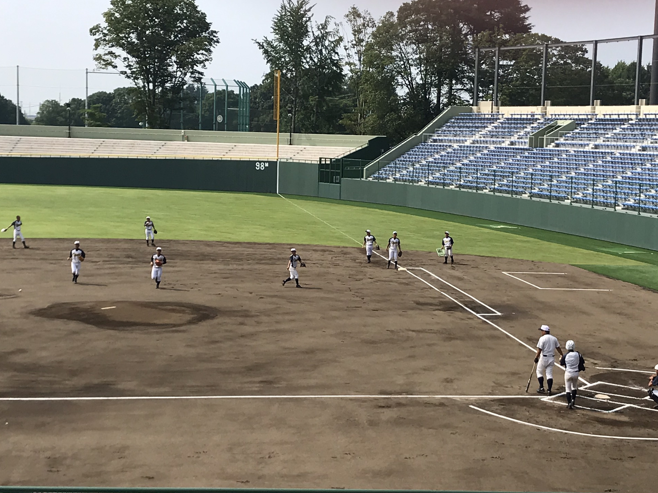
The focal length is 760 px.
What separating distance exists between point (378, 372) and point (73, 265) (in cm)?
1409

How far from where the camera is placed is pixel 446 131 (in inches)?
2757

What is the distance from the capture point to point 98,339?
20.1 m

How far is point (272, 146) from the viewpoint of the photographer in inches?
3126

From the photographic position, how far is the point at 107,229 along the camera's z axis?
4260cm

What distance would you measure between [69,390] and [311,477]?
6565mm

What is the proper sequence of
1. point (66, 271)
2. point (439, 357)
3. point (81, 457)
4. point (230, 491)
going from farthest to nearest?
point (66, 271) > point (439, 357) > point (81, 457) > point (230, 491)

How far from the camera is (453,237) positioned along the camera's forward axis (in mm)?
44528

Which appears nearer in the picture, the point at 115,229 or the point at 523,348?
the point at 523,348

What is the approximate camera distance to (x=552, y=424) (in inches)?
601

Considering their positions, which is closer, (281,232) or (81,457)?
(81,457)

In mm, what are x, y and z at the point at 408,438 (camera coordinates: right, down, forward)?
(1472, 3562, 14077)

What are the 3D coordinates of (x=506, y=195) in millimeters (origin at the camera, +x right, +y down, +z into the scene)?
(12192, -3479, 52457)

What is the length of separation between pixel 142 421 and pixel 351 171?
55320 millimetres

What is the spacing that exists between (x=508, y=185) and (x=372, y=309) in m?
31.6

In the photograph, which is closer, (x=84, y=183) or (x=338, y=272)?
(x=338, y=272)

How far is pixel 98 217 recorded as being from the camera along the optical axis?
48123 mm

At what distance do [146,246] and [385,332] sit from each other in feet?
59.6

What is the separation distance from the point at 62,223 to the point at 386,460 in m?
36.0

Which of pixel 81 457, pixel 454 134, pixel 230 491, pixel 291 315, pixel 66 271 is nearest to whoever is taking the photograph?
pixel 230 491

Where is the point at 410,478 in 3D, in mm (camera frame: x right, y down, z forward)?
(1314, 3759, 12302)

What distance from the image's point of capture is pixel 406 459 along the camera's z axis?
42.8 ft

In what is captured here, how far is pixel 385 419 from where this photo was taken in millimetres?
15060
